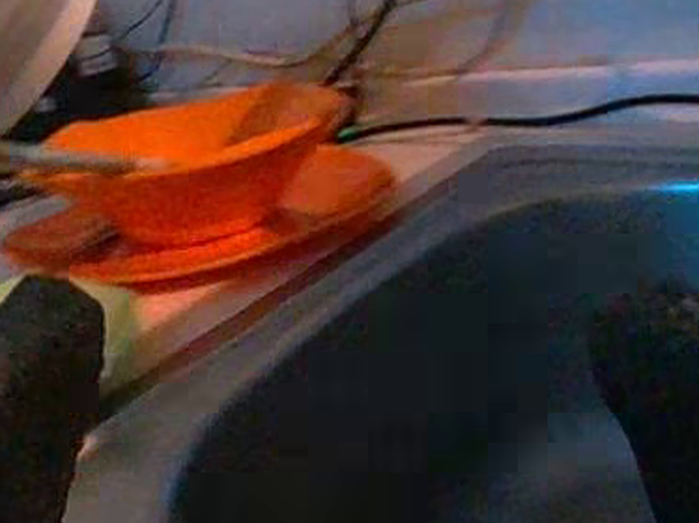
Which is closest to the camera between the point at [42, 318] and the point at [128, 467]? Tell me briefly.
Looks like the point at [42, 318].
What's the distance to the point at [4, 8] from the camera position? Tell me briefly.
16.1 cm from the camera.
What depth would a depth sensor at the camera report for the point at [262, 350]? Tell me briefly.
It's roughly 30.1 cm from the lens.
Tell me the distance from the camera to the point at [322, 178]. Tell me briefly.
That's 44.5 cm.
